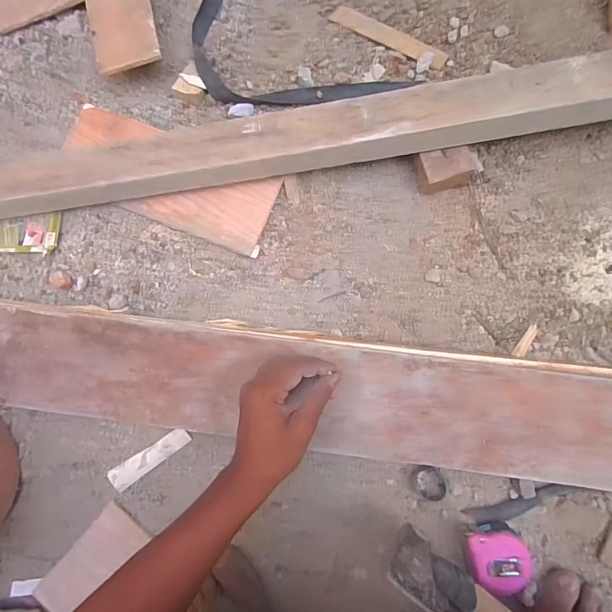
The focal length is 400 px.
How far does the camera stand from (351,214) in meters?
0.512

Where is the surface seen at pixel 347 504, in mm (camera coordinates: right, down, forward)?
(50, 238, 481)

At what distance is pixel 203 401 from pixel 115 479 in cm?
15.7

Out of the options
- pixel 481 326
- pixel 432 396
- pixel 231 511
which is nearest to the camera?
pixel 231 511

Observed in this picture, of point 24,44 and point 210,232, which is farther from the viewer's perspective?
point 24,44

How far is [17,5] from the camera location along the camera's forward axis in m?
0.567

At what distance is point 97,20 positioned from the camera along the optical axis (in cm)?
52.4

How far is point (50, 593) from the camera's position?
482 millimetres

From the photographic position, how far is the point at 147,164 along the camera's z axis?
473mm

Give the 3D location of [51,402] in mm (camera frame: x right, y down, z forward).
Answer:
(-305, 116, 481)

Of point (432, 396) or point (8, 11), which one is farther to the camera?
point (8, 11)

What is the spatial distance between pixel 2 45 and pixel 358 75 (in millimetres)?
503

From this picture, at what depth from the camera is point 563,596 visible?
433mm

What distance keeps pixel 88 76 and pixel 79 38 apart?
0.054m

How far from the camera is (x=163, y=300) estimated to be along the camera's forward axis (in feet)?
1.686

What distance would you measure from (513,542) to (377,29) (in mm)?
645

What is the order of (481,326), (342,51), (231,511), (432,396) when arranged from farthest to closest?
1. (342,51)
2. (481,326)
3. (432,396)
4. (231,511)

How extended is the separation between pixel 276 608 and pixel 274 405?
0.900 ft

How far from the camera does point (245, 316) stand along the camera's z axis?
20.06 inches

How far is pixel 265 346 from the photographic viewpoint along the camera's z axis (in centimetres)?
45.2

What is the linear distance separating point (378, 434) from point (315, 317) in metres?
0.157

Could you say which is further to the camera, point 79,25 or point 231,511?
point 79,25

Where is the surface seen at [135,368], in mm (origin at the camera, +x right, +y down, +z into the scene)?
(-198, 73, 466)
